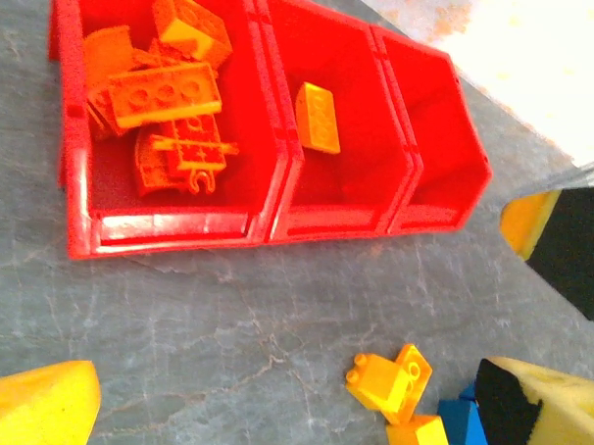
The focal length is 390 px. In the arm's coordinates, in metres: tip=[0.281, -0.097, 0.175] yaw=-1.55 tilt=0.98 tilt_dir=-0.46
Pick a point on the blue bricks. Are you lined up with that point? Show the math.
Blue bricks: at (466, 437)
Going straight down, the gripper lands at: (126, 384)
Gap right in the picture ≈ 0.264 m
Gap up in the picture ≈ -0.042 m
Picture right, in the arm's axes = (cos(yaw), sin(yaw)) = (cos(-1.55), sin(-1.55)) = (0.021, -1.000)
Picture up, in the arm's axes = (-sin(yaw), cos(yaw)) = (1.000, 0.021)
Move = gap right * picture right + gap up * picture up = 0.264 * (0.021, -1.000) + (-0.042) * (1.000, 0.021) = (-0.036, -0.265) m
New position = tip + move = (0.281, -0.097) + (-0.036, -0.265) = (0.245, -0.362) m
Length of the move = sqrt((-0.036)^2 + (-0.265)^2) = 0.267 m
Lined up (within 0.02 m)? 0.267 >= 0.02, so no
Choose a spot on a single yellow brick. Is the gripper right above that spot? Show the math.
Single yellow brick: at (319, 118)
Going straight down, the gripper lands at: (126, 384)
Gap right in the picture ≈ 0.128 m
Gap up in the picture ≈ 0.222 m
Picture right, in the arm's axes = (cos(yaw), sin(yaw)) = (cos(-1.55), sin(-1.55)) = (0.021, -1.000)
Picture up, in the arm's axes = (-sin(yaw), cos(yaw)) = (1.000, 0.021)
Move = gap right * picture right + gap up * picture up = 0.128 * (0.021, -1.000) + 0.222 * (1.000, 0.021) = (0.225, -0.123) m
New position = tip + move = (0.281, -0.097) + (0.225, -0.123) = (0.506, -0.220) m
Length of the move = sqrt(0.225^2 + (-0.123)^2) = 0.256 m
Lined up (within 0.02 m)? 0.256 >= 0.02, so no
